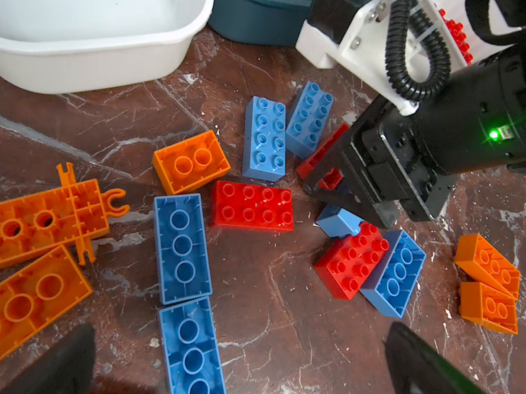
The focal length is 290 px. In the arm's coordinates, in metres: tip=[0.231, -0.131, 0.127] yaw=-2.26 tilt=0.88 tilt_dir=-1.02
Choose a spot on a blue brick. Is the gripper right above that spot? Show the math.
Blue brick: at (187, 325)
Where the gripper would land: (179, 319)
Gap right in the picture ≈ 0.006 m
Gap up in the picture ≈ -0.004 m
Picture right, in the arm's axes = (cos(yaw), sin(yaw)) = (cos(-2.26), sin(-2.26)) = (-0.636, -0.772)
Picture up, in the arm's axes = (-sin(yaw), cos(yaw)) = (0.772, -0.636)
Move = gap right × picture right + gap up × picture up = 0.006 × (-0.636, -0.772) + (-0.004) × (0.772, -0.636) = (-0.007, -0.002) m
Goal = tip + move = (0.231, -0.131) + (-0.007, -0.002) = (0.224, -0.133) m
Distance to move = √((-0.007)² + (-0.002)²) = 0.007 m
Lined up (within 0.02 m)? 0.007 < 0.02, so yes
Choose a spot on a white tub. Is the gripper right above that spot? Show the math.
White tub: at (77, 0)
Where the gripper would land: (179, 319)
Gap right in the picture ≈ -0.094 m
Gap up in the picture ≈ 0.224 m
Picture right, in the arm's axes = (cos(yaw), sin(yaw)) = (cos(-2.26), sin(-2.26)) = (-0.636, -0.772)
Picture up, in the arm's axes = (-sin(yaw), cos(yaw)) = (0.772, -0.636)
Move = gap right × picture right + gap up × picture up = -0.094 × (-0.636, -0.772) + 0.224 × (0.772, -0.636) = (0.233, -0.070) m
Goal = tip + move = (0.231, -0.131) + (0.233, -0.070) = (0.464, -0.201) m
Distance to move = √(0.233² + (-0.070)²) = 0.243 m
Lined up (within 0.02 m)? 0.243 ≥ 0.02, so no
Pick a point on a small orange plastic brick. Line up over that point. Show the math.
Small orange plastic brick: at (8, 314)
Where the gripper would land: (179, 319)
Gap right in the picture ≈ -0.090 m
Gap up in the picture ≈ 0.005 m
Picture right, in the arm's axes = (cos(yaw), sin(yaw)) = (cos(-2.26), sin(-2.26)) = (-0.636, -0.772)
Picture up, in the arm's axes = (-sin(yaw), cos(yaw)) = (0.772, -0.636)
Move = gap right × picture right + gap up × picture up = -0.090 × (-0.636, -0.772) + 0.005 × (0.772, -0.636) = (0.061, 0.066) m
Goal = tip + move = (0.231, -0.131) + (0.061, 0.066) = (0.292, -0.065) m
Distance to move = √(0.061² + 0.066²) = 0.090 m
Lined up before moving (within 0.02 m)? 0.090 ≥ 0.02, so no
